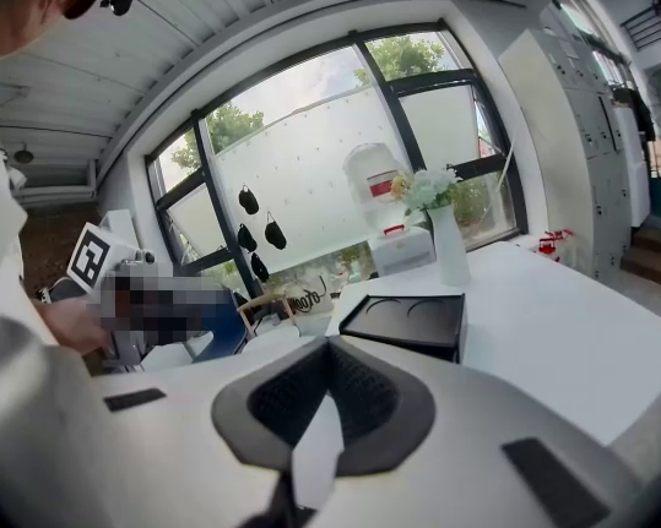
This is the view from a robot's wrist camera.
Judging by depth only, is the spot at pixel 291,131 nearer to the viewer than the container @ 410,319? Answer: No
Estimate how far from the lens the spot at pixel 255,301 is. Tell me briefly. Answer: Relative to the camera, the spot at pixel 255,301 sits at a depth of 129.6 centimeters.
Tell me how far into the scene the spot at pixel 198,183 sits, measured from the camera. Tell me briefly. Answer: The depth of the spot at pixel 198,183 is 151.5 centimeters.
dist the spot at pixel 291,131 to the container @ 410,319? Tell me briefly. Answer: Measured in 3D, the distance from the spot at pixel 291,131 to the container @ 410,319 is 165.1 centimeters.
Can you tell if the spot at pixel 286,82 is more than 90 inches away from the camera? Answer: No
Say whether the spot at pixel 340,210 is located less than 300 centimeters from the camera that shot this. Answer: Yes
